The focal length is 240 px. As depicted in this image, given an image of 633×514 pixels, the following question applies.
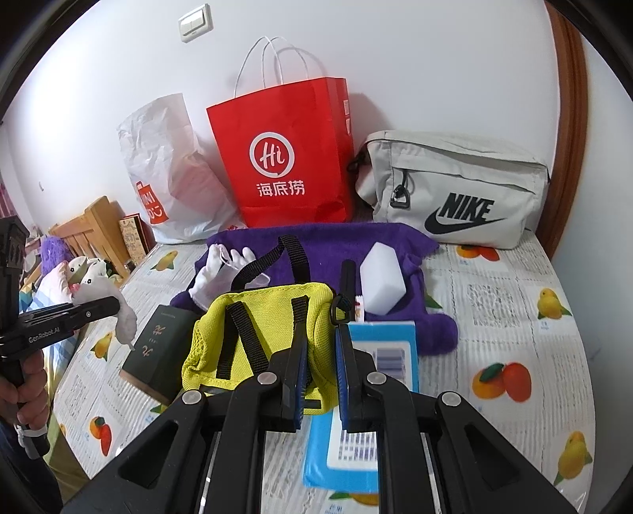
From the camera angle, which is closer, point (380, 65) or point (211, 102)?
point (380, 65)

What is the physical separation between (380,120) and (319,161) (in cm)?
17.0

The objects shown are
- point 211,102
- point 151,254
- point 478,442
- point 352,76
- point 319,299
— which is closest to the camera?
point 478,442

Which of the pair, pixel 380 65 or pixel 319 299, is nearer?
pixel 319 299

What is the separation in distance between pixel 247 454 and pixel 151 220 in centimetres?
55.7

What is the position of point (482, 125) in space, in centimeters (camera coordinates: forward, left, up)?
(34.1, -31.7, 28.3)

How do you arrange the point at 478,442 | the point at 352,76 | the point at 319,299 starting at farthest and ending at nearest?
the point at 352,76, the point at 319,299, the point at 478,442

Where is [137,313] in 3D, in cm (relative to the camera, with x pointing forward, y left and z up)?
(35.7, 34.7, -8.4)

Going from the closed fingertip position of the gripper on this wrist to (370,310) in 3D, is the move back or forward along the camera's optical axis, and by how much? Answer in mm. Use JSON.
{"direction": "forward", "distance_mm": 151}

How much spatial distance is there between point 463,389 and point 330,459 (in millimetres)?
161

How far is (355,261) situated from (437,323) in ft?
0.550

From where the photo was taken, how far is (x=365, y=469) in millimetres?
130

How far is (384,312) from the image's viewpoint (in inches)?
10.91

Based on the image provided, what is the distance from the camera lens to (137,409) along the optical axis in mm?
219

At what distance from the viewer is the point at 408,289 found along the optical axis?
11.22 inches

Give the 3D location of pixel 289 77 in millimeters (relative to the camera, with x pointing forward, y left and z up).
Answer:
(371, 64, 379)

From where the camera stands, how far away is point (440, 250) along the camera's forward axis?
0.375m

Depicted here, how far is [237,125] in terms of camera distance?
347mm

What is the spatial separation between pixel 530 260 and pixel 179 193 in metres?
0.665

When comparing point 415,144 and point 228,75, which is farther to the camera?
point 228,75

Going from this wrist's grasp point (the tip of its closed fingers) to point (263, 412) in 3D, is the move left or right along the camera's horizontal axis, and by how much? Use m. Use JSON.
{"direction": "left", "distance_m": 0.019}

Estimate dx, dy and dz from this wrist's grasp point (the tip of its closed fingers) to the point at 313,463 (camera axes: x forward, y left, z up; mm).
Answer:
(10, 7, -109)

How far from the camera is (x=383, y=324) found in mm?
220

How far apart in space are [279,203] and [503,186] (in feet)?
1.301

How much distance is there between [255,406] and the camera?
0.200ft

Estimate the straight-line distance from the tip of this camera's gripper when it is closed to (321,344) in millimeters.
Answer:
21

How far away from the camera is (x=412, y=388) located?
171 millimetres
